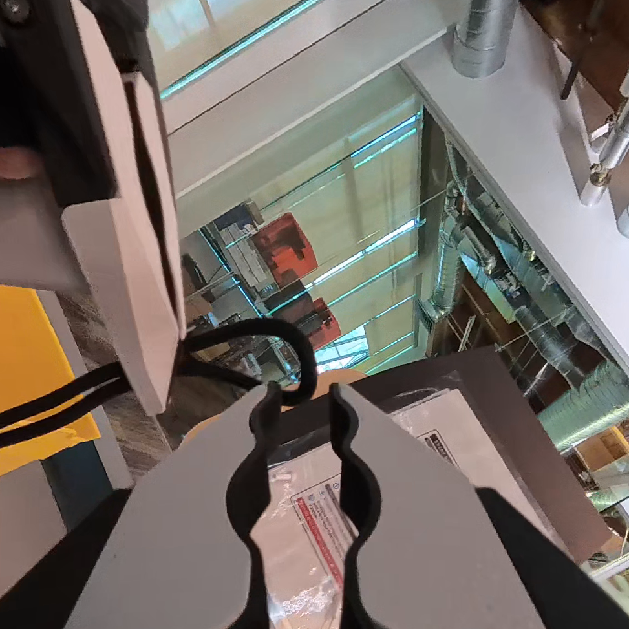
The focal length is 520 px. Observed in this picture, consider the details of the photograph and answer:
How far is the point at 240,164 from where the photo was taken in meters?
3.78

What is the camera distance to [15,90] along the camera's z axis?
0.422ft

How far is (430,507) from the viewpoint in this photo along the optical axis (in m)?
0.09

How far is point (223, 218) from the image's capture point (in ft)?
12.91

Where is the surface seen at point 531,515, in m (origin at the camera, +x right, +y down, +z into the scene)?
(0.228, 0.214, 0.512)

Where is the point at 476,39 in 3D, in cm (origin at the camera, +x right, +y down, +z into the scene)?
(90.2, -144.1, 331.9)

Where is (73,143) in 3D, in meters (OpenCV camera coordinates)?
(-0.053, -0.035, 0.127)

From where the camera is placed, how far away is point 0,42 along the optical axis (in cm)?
13.4

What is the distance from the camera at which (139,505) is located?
0.280ft

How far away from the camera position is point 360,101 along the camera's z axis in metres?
3.82

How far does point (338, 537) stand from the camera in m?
0.47

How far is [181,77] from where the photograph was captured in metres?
3.44
